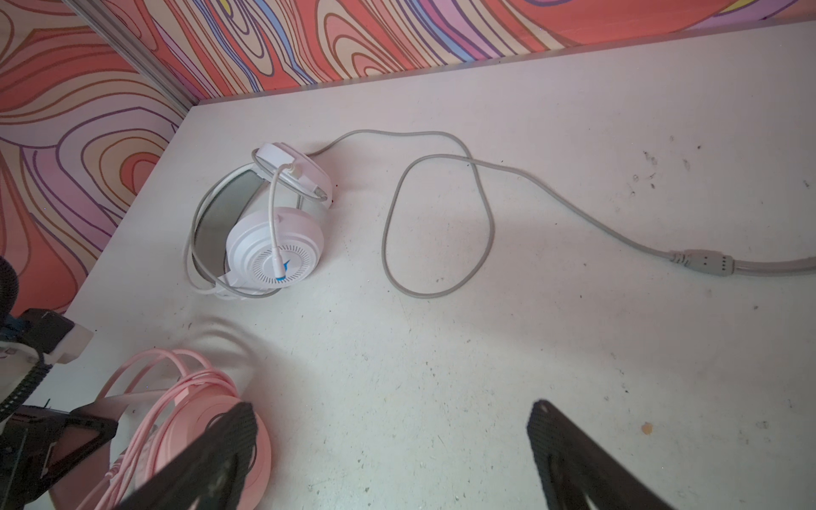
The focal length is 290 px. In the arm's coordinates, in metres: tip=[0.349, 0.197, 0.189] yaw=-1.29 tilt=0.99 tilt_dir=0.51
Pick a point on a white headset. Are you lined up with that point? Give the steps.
White headset: at (274, 247)
Going straight down, the gripper lands at: (456, 415)
Error right in the picture ~ -0.144 m
Error up in the picture ~ 0.134 m
Picture right, in the arm's axes = (cos(yaw), sin(yaw)) = (cos(-1.29), sin(-1.29)) = (0.277, -0.961)
Picture up, in the arm's axes = (-sin(yaw), cos(yaw)) = (0.961, 0.277)
Move = error right * picture right + error up * picture up = -0.144 * (0.277, -0.961) + 0.134 * (0.961, 0.277) = (0.089, 0.176) m
Goal = tip + move = (0.349, 0.197) + (0.089, 0.176) = (0.438, 0.373) m
Length of the move = sqrt(0.089**2 + 0.176**2) = 0.197 m
Lined up (within 0.02 m)? 0.197 >= 0.02, so no
